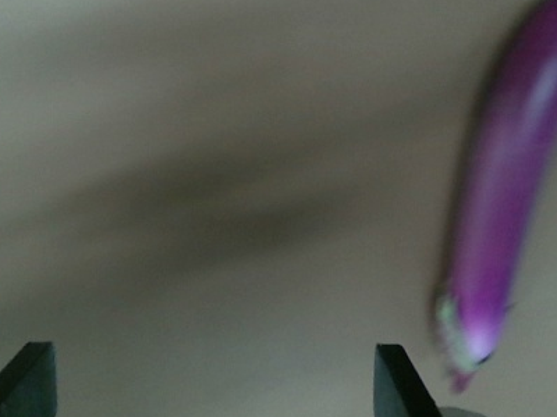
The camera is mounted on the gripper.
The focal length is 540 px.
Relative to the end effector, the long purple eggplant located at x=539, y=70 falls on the right.
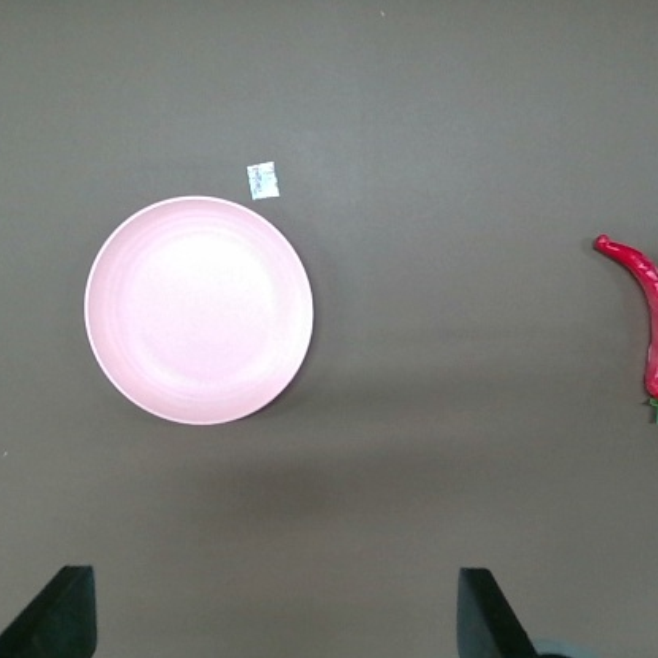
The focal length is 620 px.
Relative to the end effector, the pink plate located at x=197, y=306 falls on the left.
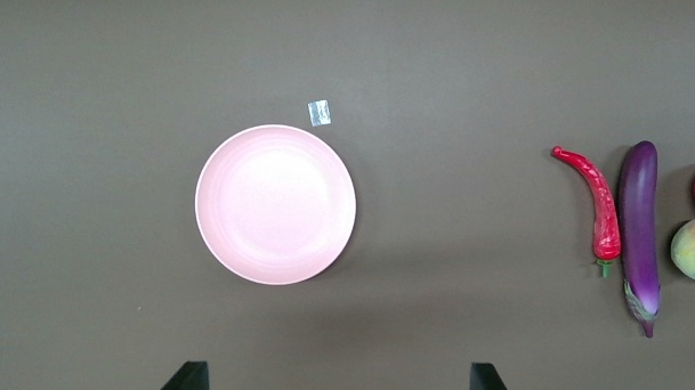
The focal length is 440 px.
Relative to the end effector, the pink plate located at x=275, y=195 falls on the left.
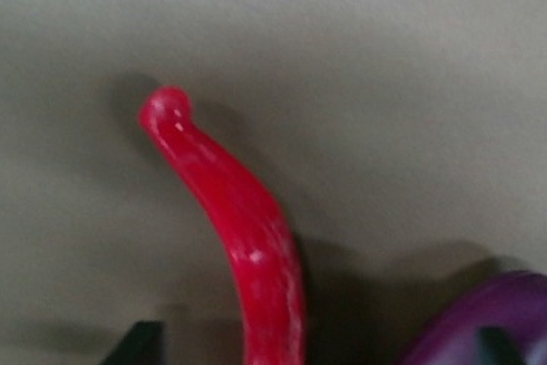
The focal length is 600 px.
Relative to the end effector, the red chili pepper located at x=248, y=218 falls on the left.
